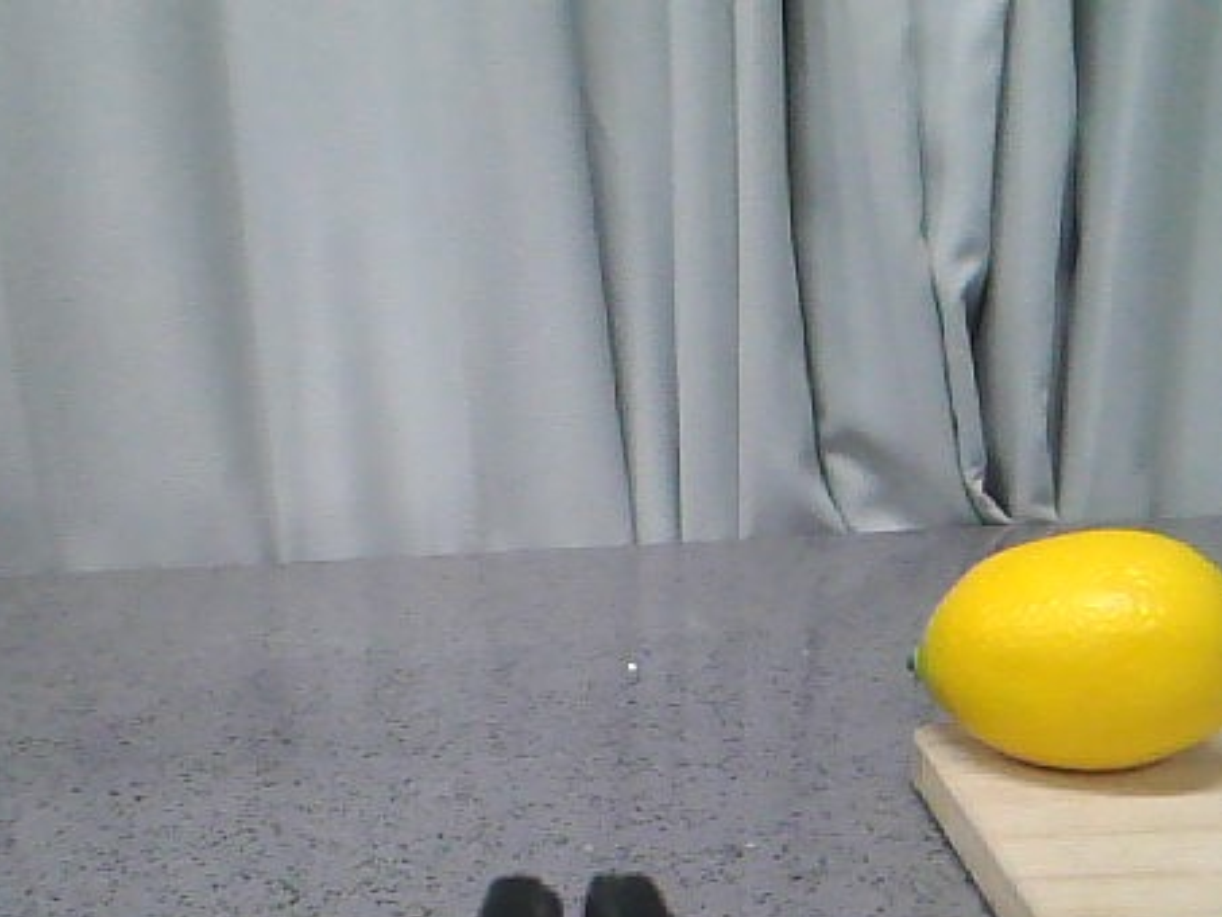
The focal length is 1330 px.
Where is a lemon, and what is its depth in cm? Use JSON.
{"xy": [1091, 648], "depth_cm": 34.7}
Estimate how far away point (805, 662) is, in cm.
53.8
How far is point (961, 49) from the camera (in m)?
0.648
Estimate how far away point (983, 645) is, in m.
0.363
